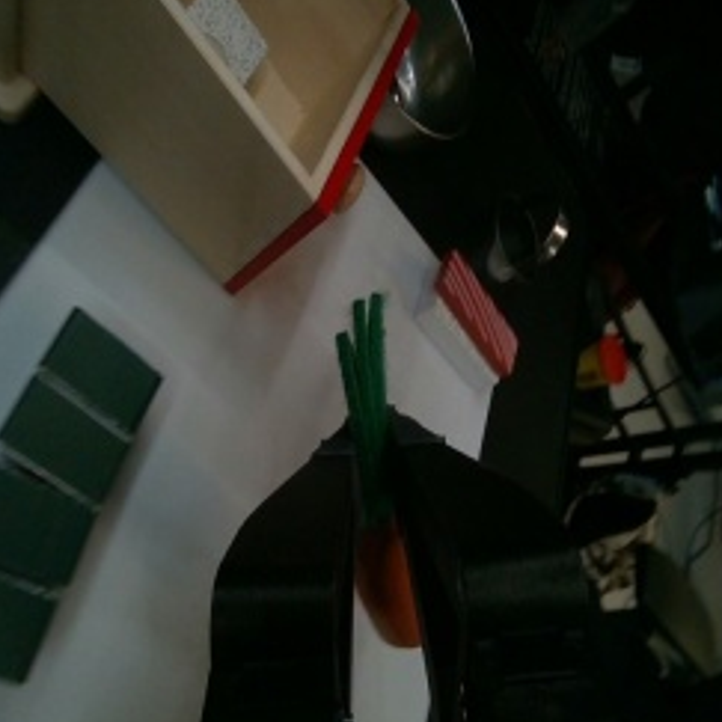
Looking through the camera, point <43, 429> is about 6.1 inches away.
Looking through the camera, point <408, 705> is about 10.6 inches away.
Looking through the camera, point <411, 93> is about 13.2 inches away.
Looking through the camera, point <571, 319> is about 17.2 inches away.
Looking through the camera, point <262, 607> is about 2.8 inches away.
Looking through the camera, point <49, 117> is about 8.0 inches away.
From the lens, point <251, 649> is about 2.7 inches away.
